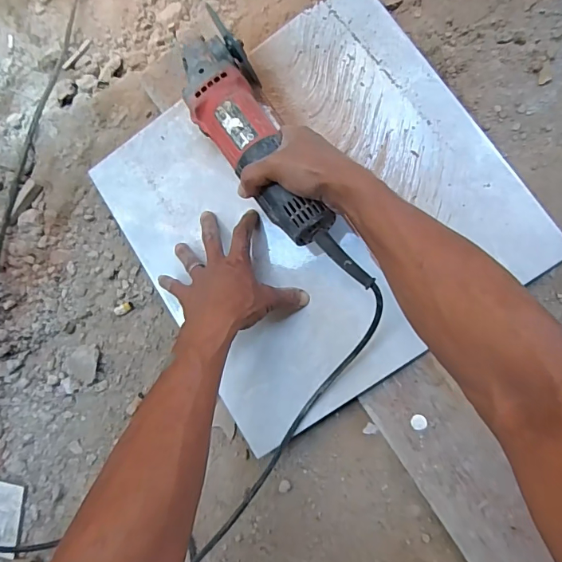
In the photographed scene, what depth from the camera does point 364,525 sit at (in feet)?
1.622

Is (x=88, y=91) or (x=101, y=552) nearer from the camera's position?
(x=101, y=552)

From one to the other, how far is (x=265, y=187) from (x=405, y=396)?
0.266 meters

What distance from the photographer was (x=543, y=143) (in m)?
0.449

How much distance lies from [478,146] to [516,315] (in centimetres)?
26.3

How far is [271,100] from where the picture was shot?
0.516 m

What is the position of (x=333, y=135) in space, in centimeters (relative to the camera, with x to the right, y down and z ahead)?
(6.0, -16.5, 49.6)

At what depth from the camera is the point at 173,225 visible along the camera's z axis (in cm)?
53.0

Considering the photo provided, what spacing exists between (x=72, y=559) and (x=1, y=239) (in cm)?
48.5

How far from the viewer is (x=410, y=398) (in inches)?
18.67

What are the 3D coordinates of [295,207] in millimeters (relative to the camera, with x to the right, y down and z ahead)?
(14, -69, 417)

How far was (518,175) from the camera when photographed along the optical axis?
1.453ft

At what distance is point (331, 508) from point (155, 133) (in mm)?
484

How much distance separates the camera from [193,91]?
1.483ft

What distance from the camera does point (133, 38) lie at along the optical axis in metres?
0.722

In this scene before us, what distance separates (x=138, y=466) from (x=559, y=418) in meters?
0.243

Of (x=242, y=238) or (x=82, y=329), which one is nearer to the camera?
(x=242, y=238)

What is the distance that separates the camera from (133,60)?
68.8 cm

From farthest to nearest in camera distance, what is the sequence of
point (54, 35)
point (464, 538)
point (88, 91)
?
point (54, 35) > point (88, 91) > point (464, 538)

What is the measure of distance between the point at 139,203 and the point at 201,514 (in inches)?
14.83

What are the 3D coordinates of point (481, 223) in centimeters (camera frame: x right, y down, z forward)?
(21.2, -6.1, 45.1)

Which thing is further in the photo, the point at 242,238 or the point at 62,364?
the point at 62,364

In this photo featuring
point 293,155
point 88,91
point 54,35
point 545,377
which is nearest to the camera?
point 545,377
